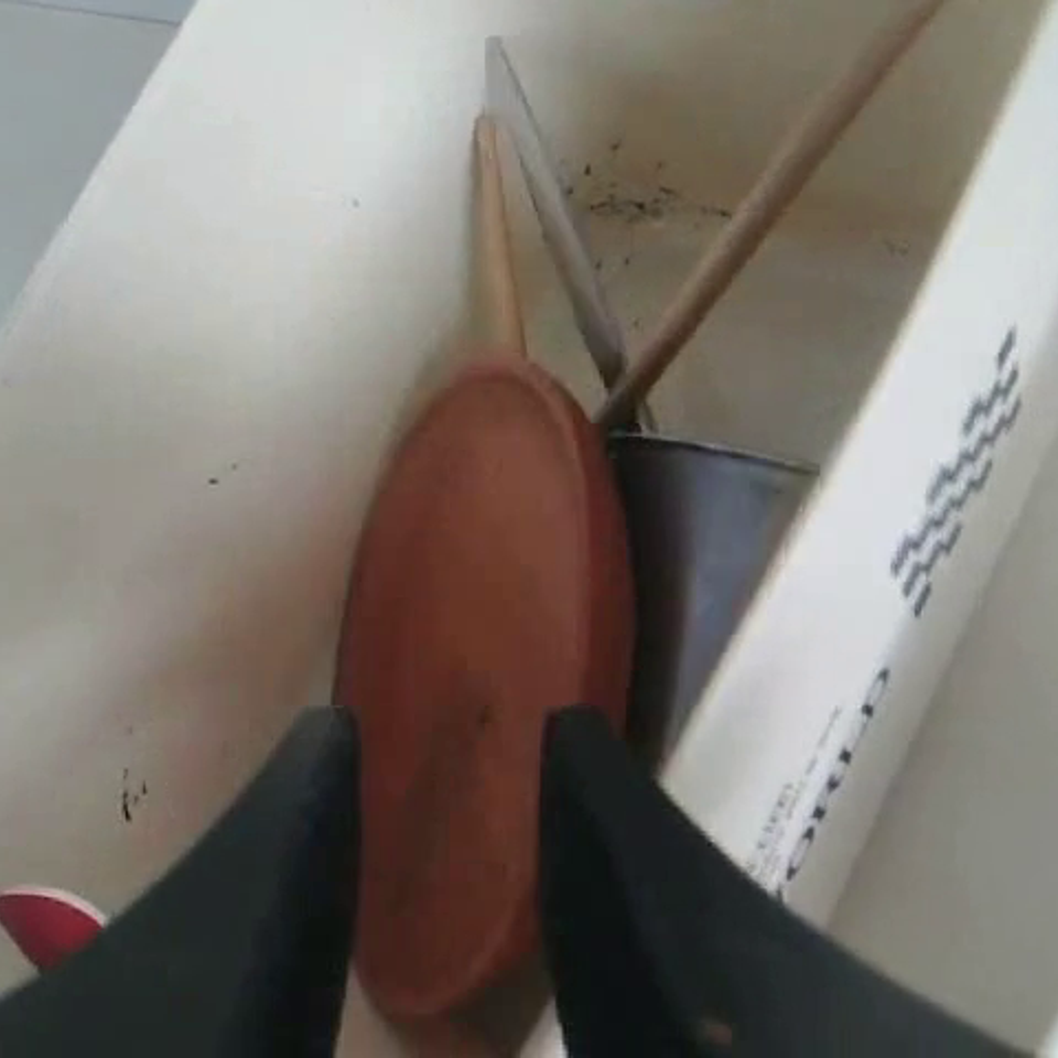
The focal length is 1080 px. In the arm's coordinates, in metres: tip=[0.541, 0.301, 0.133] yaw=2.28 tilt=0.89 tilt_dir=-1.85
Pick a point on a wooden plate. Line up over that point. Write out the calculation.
Wooden plate: pixel (483, 664)
Spot straight below the gripper: (833, 844)
Gap right in the picture ≈ -0.053 m
Gap up in the picture ≈ 0.034 m
Picture right, in the arm's axes = (cos(yaw), sin(yaw)) = (cos(2.28), sin(2.28)) = (-0.651, 0.759)
Picture up, in the arm's axes = (-sin(yaw), cos(yaw)) = (-0.759, -0.651)
Move = gap right * picture right + gap up * picture up = -0.053 * (-0.651, 0.759) + 0.034 * (-0.759, -0.651) = (0.009, -0.062) m
Target = tip + move = (0.541, 0.301) + (0.009, -0.062) = (0.550, 0.239) m
Distance to move = sqrt(0.009^2 + (-0.062)^2) = 0.063 m
Lined up to begin with (within 0.02 m)? 0.063 >= 0.02, so no
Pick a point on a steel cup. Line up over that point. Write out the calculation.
Steel cup: pixel (715, 554)
Spot straight below the gripper: (833, 844)
Gap right in the picture ≈ 0.001 m
Gap up in the picture ≈ 0.049 m
Picture right, in the arm's axes = (cos(yaw), sin(yaw)) = (cos(2.28), sin(2.28)) = (-0.651, 0.759)
Picture up, in the arm's axes = (-sin(yaw), cos(yaw)) = (-0.759, -0.651)
Move = gap right * picture right + gap up * picture up = 0.001 * (-0.651, 0.759) + 0.049 * (-0.759, -0.651) = (-0.038, -0.031) m
Target = tip + move = (0.541, 0.301) + (-0.038, -0.031) = (0.503, 0.270) m
Distance to move = sqrt((-0.038)^2 + (-0.031)^2) = 0.049 m
Lined up to begin with (within 0.02 m)? 0.049 >= 0.02, so no
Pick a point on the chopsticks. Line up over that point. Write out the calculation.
Chopsticks: pixel (770, 199)
Spot straight below the gripper: (833, 844)
Gap right in the picture ≈ 0.005 m (measured in the arm's xy plane; from this camera angle, the point appears left of the landing spot)
Gap up in the picture ≈ 0.159 m
Picture right, in the arm's axes = (cos(yaw), sin(yaw)) = (cos(2.28), sin(2.28)) = (-0.651, 0.759)
Picture up, in the arm's axes = (-sin(yaw), cos(yaw)) = (-0.759, -0.651)
Move = gap right * picture right + gap up * picture up = 0.005 * (-0.651, 0.759) + 0.159 * (-0.759, -0.651) = (-0.124, -0.100) m
Target = tip + move = (0.541, 0.301) + (-0.124, -0.100) = (0.417, 0.201) m
Distance to move = sqrt((-0.124)^2 + (-0.100)^2) = 0.159 m
Lined up to begin with (within 0.02 m)? 0.159 >= 0.02, so no
